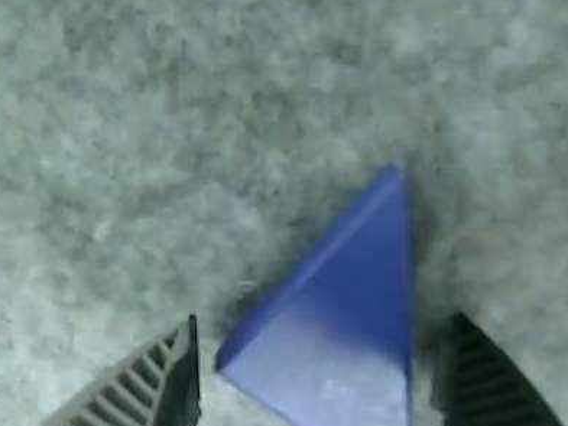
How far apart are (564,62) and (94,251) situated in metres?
0.086

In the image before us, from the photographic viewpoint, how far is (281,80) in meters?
0.110

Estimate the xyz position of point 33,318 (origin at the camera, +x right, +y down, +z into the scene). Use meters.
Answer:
(-0.048, 0.020, 0.123)

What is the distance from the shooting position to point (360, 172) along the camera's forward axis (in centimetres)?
11.6

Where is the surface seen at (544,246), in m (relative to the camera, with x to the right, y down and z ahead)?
(0.047, 0.006, 0.121)

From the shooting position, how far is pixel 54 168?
0.114 m

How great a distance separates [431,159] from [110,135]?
5.5 cm

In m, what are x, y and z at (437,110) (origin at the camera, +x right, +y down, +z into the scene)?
(0.026, -0.017, 0.113)

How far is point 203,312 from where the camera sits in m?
0.124

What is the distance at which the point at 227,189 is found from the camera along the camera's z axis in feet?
0.380

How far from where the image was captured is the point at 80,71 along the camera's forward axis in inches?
4.29

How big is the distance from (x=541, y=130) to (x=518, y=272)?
26mm

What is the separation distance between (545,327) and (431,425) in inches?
1.15

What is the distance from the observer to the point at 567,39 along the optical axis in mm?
110

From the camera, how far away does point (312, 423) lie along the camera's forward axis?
119mm

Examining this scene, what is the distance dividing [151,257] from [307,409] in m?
0.040

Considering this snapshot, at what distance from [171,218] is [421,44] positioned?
5.1 centimetres

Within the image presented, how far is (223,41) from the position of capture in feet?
0.353
